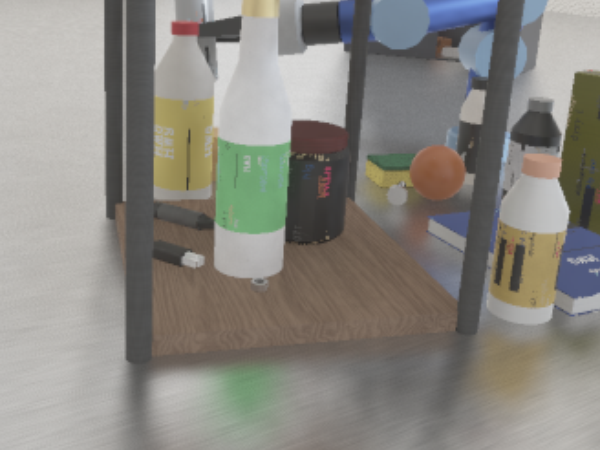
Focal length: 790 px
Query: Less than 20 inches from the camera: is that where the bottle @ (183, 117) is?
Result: no
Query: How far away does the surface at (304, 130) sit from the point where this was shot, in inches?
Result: 28.9 inches
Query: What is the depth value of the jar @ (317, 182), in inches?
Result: 28.3 inches
